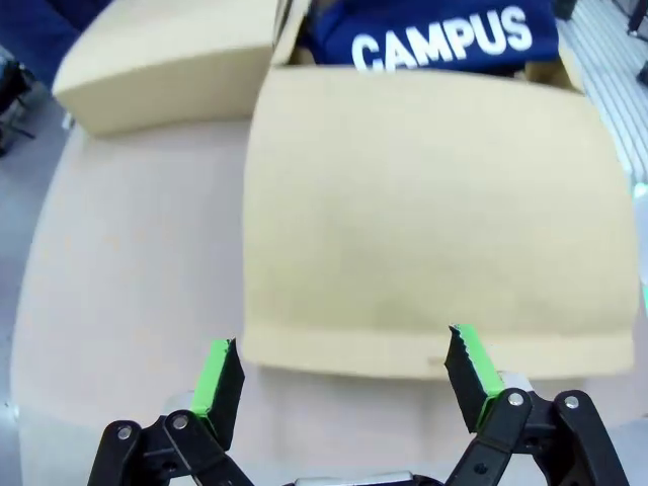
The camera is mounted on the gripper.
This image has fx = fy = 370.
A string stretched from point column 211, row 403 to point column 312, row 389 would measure 15.1 cm.
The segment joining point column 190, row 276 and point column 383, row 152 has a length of 17.5 cm.
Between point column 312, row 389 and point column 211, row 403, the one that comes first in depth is point column 211, row 403.
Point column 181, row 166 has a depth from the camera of 31.9 cm.
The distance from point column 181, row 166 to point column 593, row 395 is 40.3 cm.
